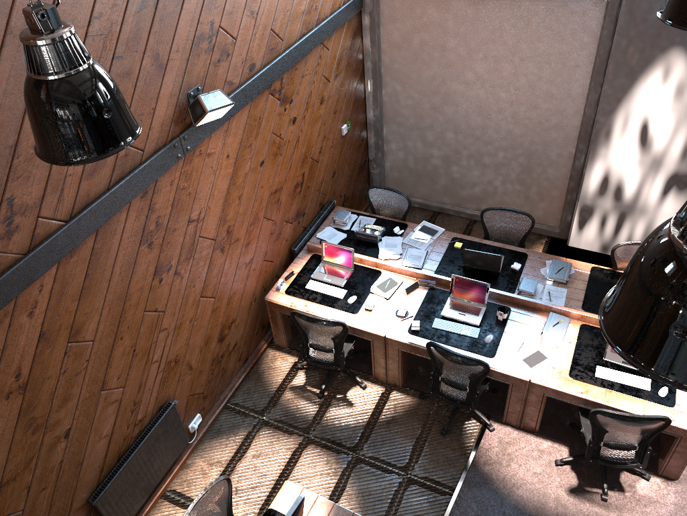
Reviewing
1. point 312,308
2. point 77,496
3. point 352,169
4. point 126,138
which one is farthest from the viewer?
point 352,169

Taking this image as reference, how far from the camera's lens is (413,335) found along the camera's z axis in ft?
18.7

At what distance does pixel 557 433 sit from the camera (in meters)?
5.62

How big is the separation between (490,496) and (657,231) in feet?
14.1

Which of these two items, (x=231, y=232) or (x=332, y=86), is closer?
(x=231, y=232)

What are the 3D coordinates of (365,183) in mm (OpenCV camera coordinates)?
(316, -1053, 8373)

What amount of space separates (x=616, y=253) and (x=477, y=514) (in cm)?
294

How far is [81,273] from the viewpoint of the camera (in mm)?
4014

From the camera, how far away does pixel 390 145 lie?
317 inches

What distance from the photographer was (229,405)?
6.14 m

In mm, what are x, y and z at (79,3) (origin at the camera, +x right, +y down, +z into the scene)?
(-1555, -1500, 3505)

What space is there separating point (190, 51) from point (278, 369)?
3.41m

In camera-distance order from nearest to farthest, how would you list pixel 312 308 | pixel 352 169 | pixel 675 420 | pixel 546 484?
pixel 675 420
pixel 546 484
pixel 312 308
pixel 352 169

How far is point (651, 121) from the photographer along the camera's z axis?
604 cm

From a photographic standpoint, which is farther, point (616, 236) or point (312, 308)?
point (616, 236)

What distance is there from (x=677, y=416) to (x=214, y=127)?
445 cm

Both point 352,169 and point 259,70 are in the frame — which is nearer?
point 259,70

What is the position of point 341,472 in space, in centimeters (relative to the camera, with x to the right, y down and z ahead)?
(-2, 198, 549)

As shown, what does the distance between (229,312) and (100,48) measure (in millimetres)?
2861

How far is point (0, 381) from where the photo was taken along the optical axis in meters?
3.63

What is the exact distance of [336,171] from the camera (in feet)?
24.2

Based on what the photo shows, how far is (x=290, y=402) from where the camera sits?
20.0 feet

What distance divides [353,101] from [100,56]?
4.03 meters
